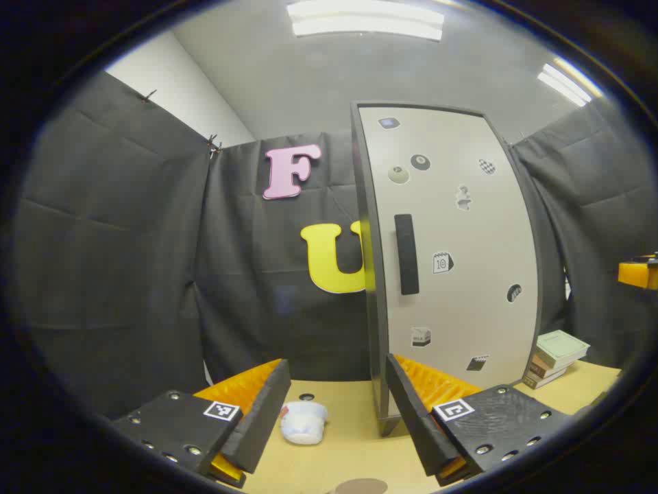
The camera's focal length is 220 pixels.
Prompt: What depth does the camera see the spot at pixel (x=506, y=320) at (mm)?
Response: It's roughly 341 mm from the lens.

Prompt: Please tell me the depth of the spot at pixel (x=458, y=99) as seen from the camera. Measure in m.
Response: Depth: 1.518 m.

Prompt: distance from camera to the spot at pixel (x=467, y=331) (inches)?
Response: Roughly 13.8 in from the viewpoint.

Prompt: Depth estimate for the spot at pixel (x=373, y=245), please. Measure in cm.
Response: I'd estimate 39.9 cm.

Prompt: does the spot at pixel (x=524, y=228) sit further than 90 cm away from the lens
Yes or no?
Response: No

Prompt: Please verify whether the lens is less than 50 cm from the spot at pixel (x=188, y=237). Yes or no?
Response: No

